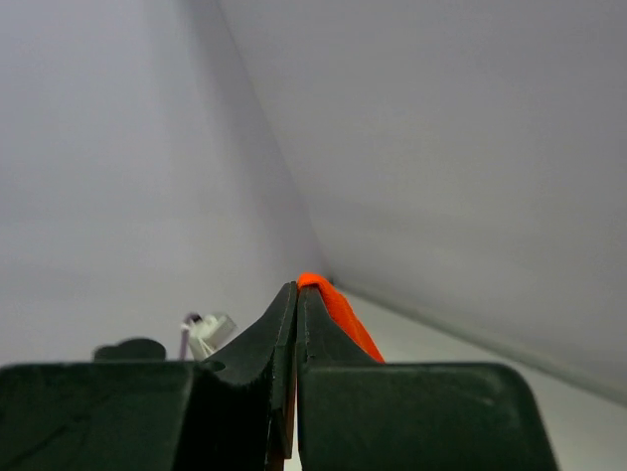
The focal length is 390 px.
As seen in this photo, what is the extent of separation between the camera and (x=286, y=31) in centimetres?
67.0

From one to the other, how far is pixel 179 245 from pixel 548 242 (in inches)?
26.50

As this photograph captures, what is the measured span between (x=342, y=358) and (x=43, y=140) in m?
0.71

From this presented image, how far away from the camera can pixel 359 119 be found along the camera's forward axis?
69.3cm

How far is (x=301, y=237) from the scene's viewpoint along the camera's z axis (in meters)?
1.03

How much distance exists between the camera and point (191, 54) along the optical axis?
728 millimetres

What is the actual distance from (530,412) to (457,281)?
0.81 meters

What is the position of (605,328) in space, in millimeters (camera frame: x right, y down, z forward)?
(466, 148, 617)

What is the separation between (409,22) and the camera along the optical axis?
513 mm

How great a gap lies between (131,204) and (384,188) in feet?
1.57

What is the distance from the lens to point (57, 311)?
0.69 meters

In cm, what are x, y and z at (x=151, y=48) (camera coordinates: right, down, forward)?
(-28.3, -32.7, 68.2)

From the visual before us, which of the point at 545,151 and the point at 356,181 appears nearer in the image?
the point at 545,151

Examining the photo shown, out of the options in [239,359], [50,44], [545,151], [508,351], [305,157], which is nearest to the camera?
[239,359]

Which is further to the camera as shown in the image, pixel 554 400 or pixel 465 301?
pixel 465 301

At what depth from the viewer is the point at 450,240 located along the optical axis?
734 mm

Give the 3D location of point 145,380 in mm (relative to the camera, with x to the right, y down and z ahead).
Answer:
(-14, 12, 33)

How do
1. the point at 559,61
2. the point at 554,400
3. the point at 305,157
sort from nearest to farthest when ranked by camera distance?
the point at 559,61 → the point at 554,400 → the point at 305,157

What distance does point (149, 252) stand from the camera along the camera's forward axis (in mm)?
778

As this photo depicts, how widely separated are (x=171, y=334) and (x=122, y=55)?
0.56 meters

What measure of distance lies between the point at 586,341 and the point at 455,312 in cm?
25.3

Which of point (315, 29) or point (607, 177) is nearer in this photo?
point (607, 177)

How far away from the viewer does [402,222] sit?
791 mm
